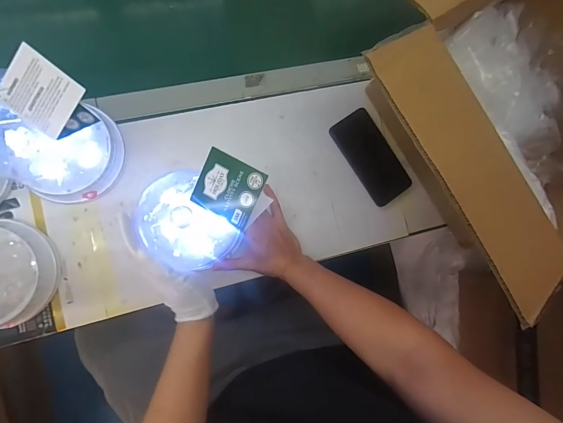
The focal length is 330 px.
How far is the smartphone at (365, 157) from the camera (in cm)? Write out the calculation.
Opposite edges: (345, 117), (397, 196)
Actual span across the line of sight ≈ 16.9 cm
Apparent span = √((397 − 345)² + (196 − 117)²) = 95 px
Distance from the camera = focal length × actual span / apparent span = 330 × 16.9 / 95 = 58.7 cm
